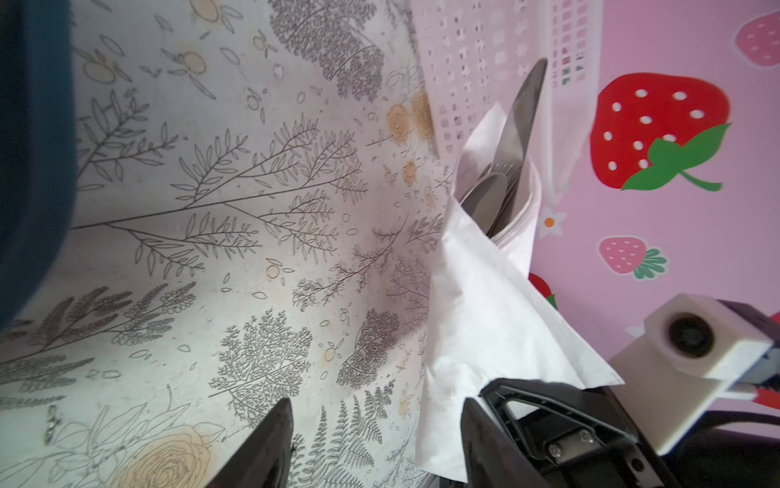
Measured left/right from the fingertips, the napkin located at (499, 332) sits 5.8 cm to the right.
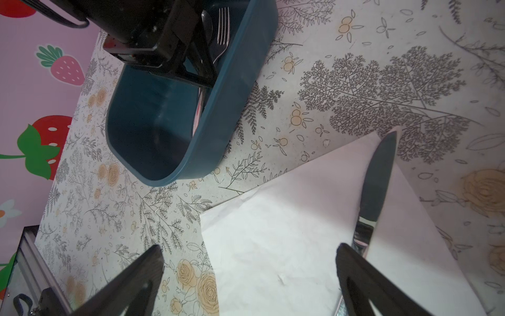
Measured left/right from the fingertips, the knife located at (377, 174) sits 10.5 cm to the right.
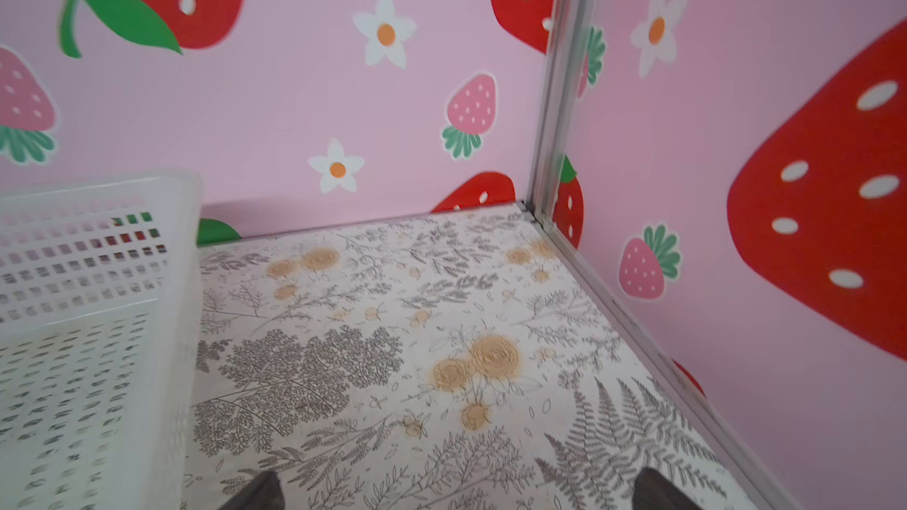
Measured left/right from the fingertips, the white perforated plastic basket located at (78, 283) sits 32.3 cm to the left.
